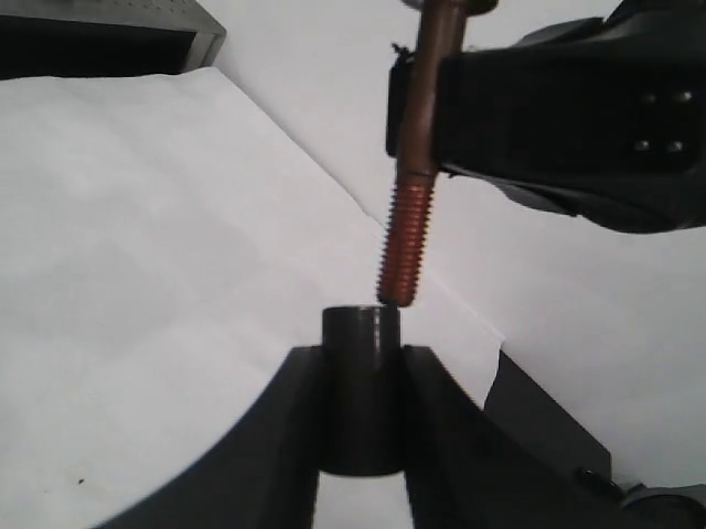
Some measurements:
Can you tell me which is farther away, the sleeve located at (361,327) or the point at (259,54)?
point at (259,54)
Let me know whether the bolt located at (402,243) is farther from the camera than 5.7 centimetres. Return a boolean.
true
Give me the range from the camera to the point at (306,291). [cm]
59.7
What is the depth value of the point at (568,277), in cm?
70.2
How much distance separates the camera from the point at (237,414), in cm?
44.0
